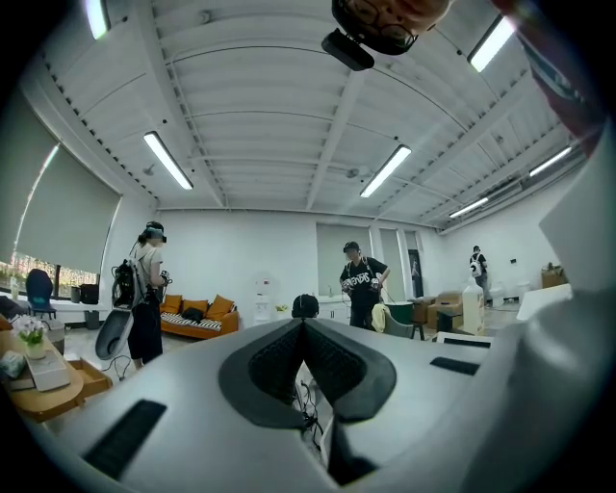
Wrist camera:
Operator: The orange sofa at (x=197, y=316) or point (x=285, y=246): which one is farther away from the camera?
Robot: The farther one is point (x=285, y=246).
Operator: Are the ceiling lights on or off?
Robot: on
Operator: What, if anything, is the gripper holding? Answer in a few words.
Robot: nothing
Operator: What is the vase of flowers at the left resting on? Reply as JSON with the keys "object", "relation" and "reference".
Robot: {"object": "vase of flowers", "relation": "on", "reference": "wooden table"}
